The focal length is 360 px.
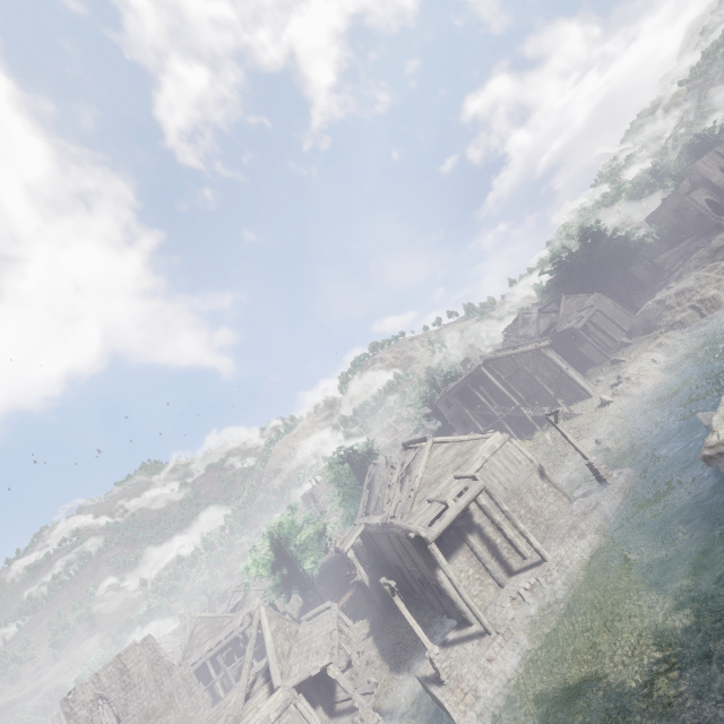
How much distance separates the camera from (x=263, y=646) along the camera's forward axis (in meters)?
40.8

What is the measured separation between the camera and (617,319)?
44375 millimetres

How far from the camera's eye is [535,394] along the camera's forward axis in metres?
36.8

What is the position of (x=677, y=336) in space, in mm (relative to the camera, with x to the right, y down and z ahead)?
(29482, -2382, 33875)

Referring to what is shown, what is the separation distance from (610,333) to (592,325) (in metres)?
2.10

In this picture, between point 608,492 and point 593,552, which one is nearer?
point 593,552

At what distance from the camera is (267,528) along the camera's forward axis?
38438mm

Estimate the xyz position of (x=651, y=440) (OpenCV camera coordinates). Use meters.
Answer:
(18.59, 5.06, 23.28)

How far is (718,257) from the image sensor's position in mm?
40625

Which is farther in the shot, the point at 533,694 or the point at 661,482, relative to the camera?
the point at 661,482

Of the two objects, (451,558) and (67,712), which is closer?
(451,558)

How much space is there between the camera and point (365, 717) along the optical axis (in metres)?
16.2

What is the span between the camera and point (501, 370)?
38.5 meters

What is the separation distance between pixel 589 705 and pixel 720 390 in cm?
2032

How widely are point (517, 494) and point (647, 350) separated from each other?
78.0 ft

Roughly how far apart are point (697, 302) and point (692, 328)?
322 cm

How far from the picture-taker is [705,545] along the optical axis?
45.9 ft

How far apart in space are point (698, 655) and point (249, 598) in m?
58.9

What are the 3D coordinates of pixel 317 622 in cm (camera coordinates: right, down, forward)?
(-310, 1806, 2508)

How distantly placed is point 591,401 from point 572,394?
166cm

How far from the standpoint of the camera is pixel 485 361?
3909 centimetres

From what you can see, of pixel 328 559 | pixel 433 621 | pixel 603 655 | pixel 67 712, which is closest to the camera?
pixel 603 655

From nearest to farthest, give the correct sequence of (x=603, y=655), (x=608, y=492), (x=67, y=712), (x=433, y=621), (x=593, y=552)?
(x=603, y=655)
(x=593, y=552)
(x=608, y=492)
(x=433, y=621)
(x=67, y=712)
